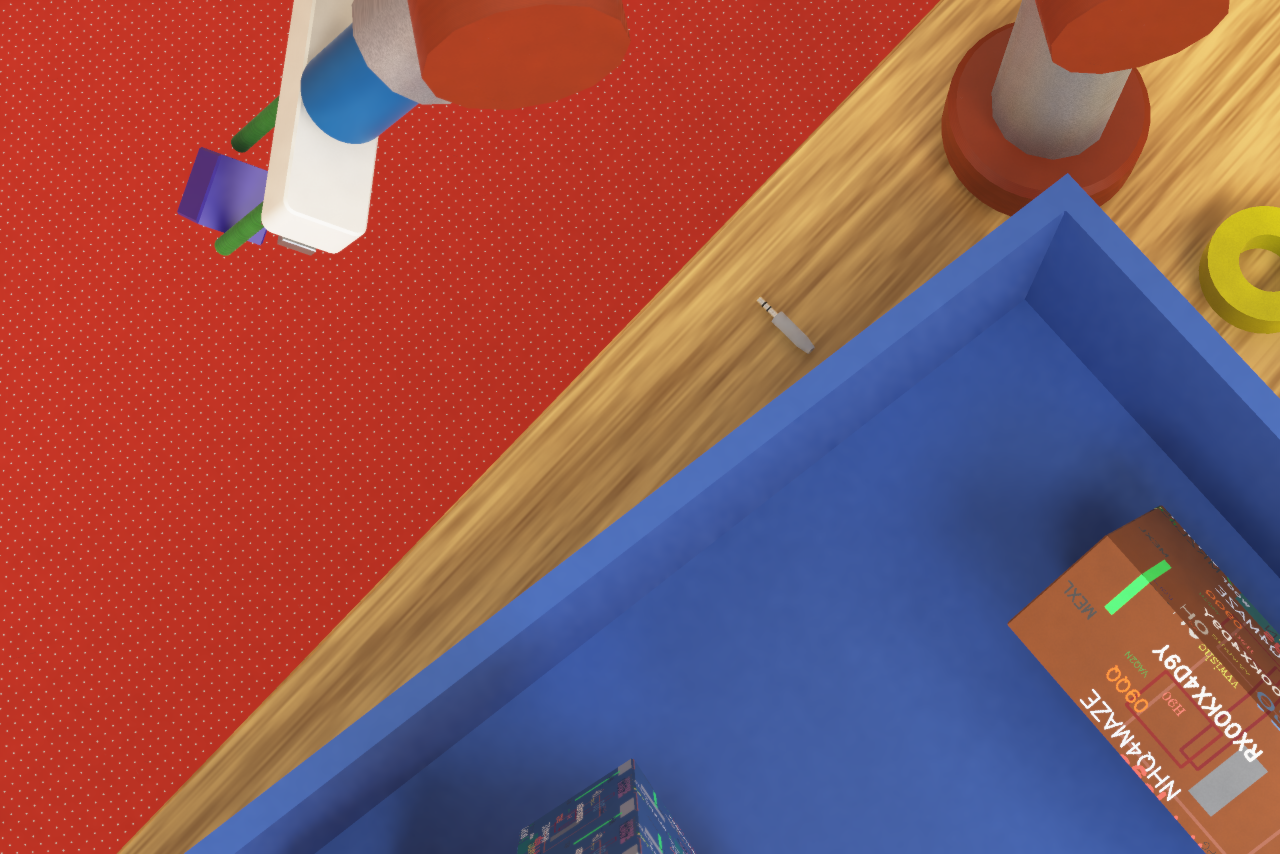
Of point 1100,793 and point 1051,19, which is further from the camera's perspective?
point 1100,793

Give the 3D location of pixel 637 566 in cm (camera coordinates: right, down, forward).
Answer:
(-0.1, 6.6, 99.1)

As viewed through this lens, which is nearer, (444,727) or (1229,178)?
(444,727)

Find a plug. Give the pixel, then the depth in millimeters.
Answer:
(788,328), 1098 millimeters

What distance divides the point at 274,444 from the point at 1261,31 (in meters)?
1.164

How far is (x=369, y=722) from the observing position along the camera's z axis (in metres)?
0.924

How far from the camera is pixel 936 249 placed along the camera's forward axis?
3.669 feet

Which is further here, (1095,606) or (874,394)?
(874,394)

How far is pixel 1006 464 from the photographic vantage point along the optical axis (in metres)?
1.079

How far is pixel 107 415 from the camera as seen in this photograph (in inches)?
81.43

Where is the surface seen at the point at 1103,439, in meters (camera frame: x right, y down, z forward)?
(0.238, 0.006, 1.083)

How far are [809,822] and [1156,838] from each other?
0.168 metres

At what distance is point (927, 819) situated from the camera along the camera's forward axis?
3.363 ft

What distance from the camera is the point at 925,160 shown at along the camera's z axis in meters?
1.134

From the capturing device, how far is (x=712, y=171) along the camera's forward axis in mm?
2142

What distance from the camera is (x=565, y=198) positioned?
7.001 ft

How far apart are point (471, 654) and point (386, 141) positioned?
1.297 meters

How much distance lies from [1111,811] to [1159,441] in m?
0.190
